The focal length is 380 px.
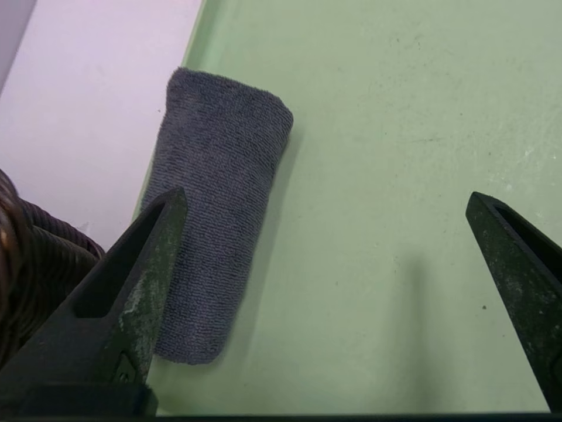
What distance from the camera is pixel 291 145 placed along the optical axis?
199 millimetres

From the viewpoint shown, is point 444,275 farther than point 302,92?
No

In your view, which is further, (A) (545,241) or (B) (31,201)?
(B) (31,201)

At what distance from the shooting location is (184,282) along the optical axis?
0.507ft

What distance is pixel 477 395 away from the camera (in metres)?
0.15

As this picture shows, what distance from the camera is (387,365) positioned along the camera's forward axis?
162 millimetres

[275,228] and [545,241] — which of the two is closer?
[545,241]

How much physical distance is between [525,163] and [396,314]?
88mm

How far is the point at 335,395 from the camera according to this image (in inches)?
6.57

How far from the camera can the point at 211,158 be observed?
16.1 centimetres

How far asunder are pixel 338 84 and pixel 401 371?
0.14 m

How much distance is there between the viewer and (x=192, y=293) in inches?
6.08

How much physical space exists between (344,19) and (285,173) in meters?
0.09

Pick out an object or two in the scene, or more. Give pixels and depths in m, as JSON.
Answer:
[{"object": "dark grey rolled cloth", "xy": [219, 194], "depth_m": 0.161}]

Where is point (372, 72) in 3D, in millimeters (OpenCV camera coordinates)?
(48, -72, 193)

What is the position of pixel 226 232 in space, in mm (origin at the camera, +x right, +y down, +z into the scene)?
(-23, 9, 161)

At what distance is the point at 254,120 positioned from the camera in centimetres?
17.0

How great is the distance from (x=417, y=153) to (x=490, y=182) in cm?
3.5
